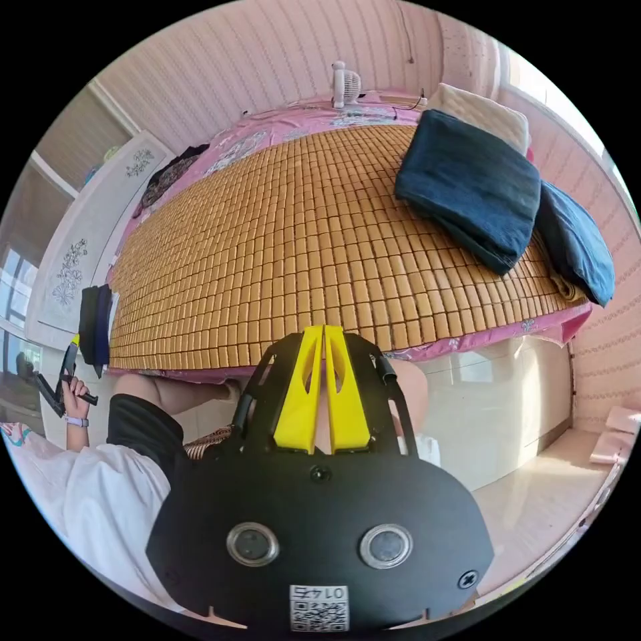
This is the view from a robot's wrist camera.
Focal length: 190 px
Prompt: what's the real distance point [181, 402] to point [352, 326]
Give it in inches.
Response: About 20.9 inches

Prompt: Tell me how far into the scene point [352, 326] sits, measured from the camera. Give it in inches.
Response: About 9.6 inches

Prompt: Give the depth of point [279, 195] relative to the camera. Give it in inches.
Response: About 14.1 inches

